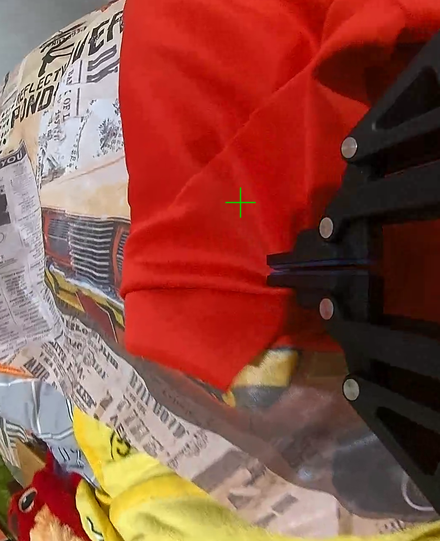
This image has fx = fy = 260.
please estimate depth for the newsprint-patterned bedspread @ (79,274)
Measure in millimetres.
Looks like 202 millimetres.
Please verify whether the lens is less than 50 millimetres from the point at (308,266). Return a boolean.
false
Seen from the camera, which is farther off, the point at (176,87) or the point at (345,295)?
The more distant is the point at (176,87).
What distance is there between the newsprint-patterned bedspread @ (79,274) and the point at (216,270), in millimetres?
147 millimetres
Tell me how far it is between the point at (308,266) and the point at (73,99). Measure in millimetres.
Roughly 254 millimetres in a straight line.
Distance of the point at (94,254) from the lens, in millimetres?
Roughly 196 millimetres.
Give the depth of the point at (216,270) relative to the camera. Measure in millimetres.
I'd estimate 119 millimetres.
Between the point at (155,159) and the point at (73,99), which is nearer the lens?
The point at (155,159) is nearer the lens.
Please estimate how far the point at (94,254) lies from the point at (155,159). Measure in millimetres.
My estimate is 106 millimetres.
